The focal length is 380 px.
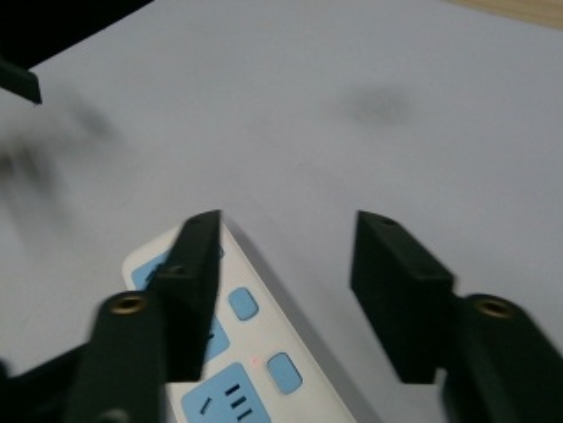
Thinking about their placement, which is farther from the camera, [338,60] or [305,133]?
[338,60]

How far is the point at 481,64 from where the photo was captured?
0.323 m

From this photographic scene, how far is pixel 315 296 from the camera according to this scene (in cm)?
22.8

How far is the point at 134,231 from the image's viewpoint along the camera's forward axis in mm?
284

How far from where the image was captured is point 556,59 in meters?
0.310

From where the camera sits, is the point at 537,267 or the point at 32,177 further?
the point at 32,177

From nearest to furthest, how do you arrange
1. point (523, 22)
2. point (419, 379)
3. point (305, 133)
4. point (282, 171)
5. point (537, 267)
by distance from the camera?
point (419, 379) < point (537, 267) < point (282, 171) < point (305, 133) < point (523, 22)

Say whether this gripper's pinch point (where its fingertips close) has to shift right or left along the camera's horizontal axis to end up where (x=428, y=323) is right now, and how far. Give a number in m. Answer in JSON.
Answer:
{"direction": "right", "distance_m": 0.028}

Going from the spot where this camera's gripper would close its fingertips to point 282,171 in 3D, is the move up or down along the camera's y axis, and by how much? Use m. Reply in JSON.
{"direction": "up", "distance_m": 0.039}

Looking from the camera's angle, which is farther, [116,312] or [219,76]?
[219,76]

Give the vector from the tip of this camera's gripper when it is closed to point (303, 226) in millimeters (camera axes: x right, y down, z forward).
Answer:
(15, 1, 147)

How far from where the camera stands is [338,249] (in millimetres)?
244

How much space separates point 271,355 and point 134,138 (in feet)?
0.851

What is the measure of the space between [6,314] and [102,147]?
17.0 cm

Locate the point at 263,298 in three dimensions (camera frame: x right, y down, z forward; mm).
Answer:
(-10, 46, 201)

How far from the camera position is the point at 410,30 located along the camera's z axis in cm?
37.1

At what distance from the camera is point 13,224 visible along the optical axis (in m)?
0.315

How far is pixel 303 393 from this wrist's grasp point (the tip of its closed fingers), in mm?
94

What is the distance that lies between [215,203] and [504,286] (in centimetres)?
18.9

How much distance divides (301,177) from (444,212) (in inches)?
3.87

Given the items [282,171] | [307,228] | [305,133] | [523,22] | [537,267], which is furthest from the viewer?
[523,22]

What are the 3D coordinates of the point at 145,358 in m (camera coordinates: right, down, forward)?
(-0.019, 0.021, 0.053)

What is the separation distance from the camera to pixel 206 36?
0.445 meters

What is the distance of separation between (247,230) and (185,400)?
0.120 metres

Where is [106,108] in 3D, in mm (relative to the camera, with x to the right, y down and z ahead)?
(-189, -111, 396)

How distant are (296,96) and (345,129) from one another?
0.066 meters

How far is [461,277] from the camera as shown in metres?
0.220
